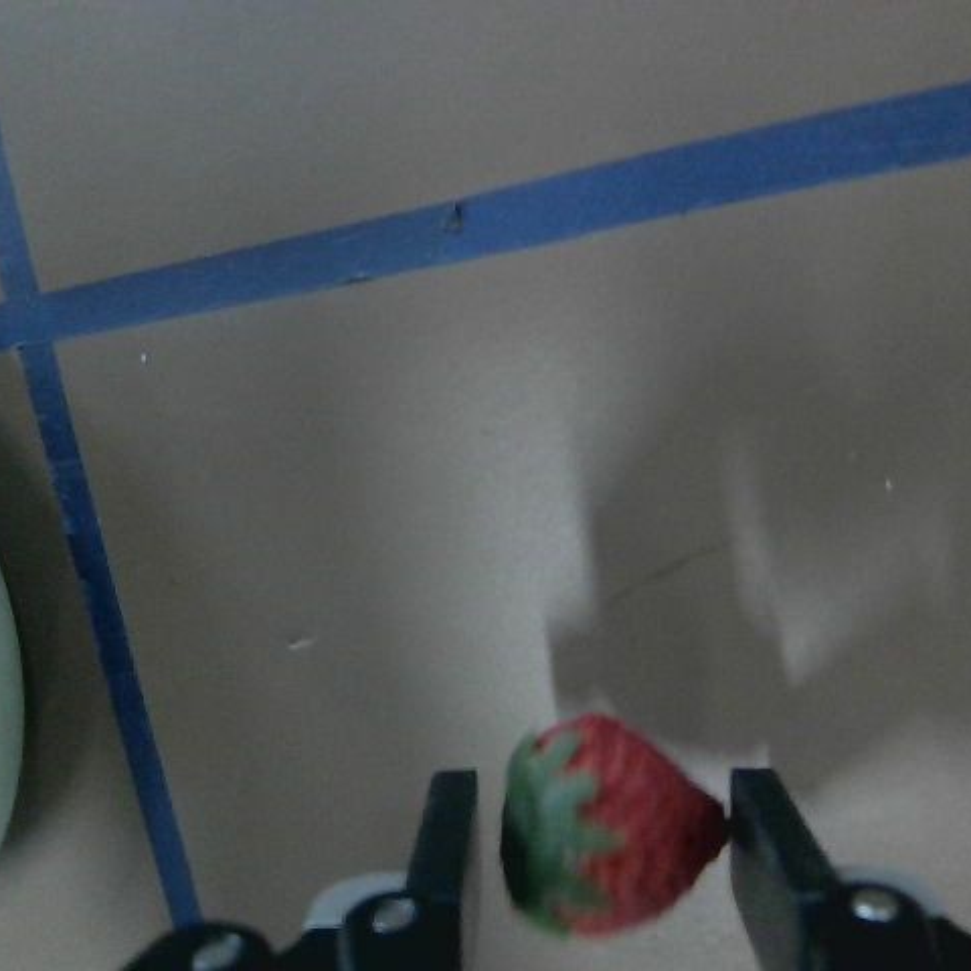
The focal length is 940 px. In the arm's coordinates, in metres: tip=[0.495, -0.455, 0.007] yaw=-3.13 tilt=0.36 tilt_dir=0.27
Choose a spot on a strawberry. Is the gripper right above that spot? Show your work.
Strawberry: at (611, 834)
Where the gripper would land: (602, 826)
Gap right in the picture: about 0.008 m
Gap up in the picture: about 0.012 m
Picture right, in the arm's axes = (cos(yaw), sin(yaw)) = (cos(-3.13), sin(-3.13)) = (-1.000, -0.012)
Picture up, in the arm's axes = (-sin(yaw), cos(yaw)) = (0.012, -1.000)
Move = gap right * picture right + gap up * picture up = 0.008 * (-1.000, -0.012) + 0.012 * (0.012, -1.000) = (-0.008, -0.012) m
Target = tip + move = (0.495, -0.455) + (-0.008, -0.012) = (0.487, -0.467) m
Length of the move = sqrt((-0.008)^2 + (-0.012)^2) = 0.014 m
Lined up (within 0.02 m)? 0.014 < 0.02, so yes
